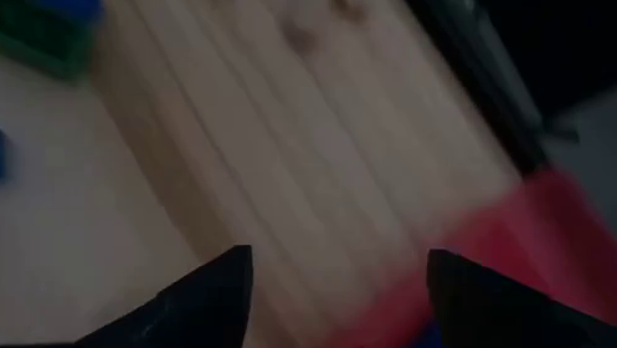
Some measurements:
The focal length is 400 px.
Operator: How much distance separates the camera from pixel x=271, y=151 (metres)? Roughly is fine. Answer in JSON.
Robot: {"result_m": 0.29}
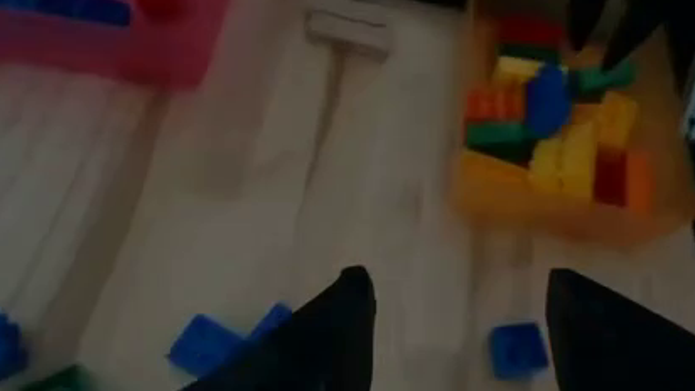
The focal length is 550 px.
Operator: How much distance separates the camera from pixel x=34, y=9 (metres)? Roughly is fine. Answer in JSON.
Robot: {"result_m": 0.47}
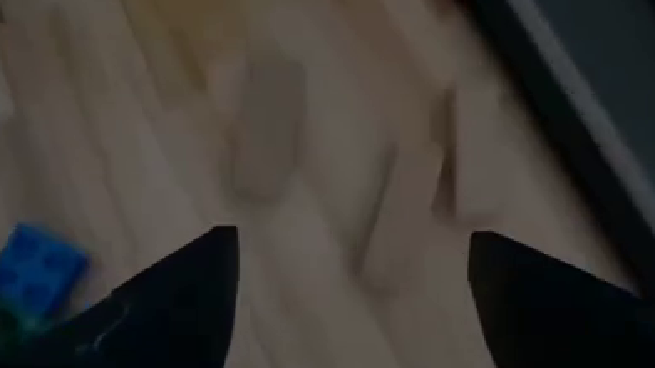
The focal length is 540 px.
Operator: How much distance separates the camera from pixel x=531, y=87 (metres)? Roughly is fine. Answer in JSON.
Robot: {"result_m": 0.31}
